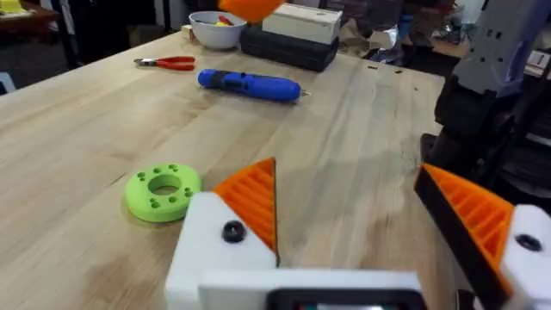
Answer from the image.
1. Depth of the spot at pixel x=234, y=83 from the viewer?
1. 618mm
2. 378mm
1. 618mm
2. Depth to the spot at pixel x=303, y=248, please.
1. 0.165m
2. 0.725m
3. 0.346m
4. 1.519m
3. 0.346m
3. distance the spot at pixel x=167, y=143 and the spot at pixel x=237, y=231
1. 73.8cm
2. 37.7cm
2. 37.7cm
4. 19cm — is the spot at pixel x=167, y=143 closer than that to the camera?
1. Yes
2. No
2. No
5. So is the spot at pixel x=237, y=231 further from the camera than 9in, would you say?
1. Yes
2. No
2. No
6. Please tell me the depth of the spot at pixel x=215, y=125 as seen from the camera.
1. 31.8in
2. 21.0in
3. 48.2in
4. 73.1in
2. 21.0in
